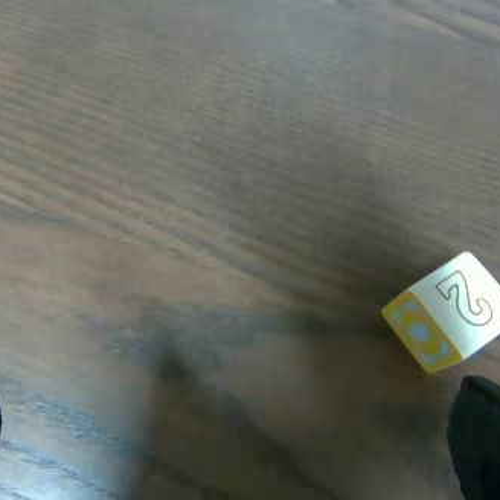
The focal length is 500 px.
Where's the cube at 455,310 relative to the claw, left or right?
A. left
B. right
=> B
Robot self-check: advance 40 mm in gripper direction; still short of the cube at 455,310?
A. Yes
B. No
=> A
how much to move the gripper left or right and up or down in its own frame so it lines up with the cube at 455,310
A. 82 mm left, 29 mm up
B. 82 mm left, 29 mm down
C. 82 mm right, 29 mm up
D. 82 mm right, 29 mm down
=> D
